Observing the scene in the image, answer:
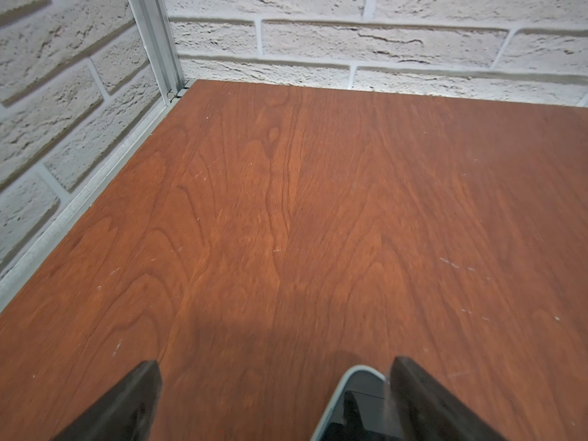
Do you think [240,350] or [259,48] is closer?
[240,350]

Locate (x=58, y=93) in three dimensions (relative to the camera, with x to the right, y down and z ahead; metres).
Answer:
(-0.230, -0.116, 0.228)

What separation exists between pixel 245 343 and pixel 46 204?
0.243 m

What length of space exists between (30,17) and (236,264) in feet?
0.865

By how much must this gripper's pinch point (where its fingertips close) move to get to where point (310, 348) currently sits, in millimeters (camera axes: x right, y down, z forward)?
(16, 23, 61)

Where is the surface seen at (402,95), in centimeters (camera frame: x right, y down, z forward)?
(15.1, -16.4, 36.1)

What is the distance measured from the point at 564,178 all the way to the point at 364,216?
0.694 ft

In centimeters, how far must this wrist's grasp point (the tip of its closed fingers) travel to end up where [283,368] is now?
6.1

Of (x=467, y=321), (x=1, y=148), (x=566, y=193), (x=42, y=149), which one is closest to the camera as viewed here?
(x=467, y=321)

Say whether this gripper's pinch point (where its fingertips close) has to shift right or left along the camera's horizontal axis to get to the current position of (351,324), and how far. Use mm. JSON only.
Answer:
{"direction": "right", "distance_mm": 44}

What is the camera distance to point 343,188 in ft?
0.804

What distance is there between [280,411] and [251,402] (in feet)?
0.055

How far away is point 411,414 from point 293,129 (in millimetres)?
279

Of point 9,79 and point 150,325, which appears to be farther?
point 9,79

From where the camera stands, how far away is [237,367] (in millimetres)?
147

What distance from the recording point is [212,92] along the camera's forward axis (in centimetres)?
36.6

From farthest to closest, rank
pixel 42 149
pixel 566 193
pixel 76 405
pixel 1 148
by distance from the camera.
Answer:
pixel 566 193, pixel 42 149, pixel 1 148, pixel 76 405

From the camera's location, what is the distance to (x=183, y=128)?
311mm

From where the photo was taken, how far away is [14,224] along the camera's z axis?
0.206m

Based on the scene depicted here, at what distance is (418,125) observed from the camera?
31.7 centimetres

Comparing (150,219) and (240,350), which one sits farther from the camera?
(150,219)

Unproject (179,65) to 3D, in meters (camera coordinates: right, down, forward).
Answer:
(-0.183, -0.231, 0.387)

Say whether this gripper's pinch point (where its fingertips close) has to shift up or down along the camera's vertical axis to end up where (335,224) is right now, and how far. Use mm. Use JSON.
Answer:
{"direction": "up", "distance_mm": 49}

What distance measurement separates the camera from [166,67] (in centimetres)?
35.9

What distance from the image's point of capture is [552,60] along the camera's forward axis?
1.141ft

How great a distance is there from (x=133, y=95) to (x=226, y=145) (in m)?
0.155

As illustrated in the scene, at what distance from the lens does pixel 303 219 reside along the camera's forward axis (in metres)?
0.219
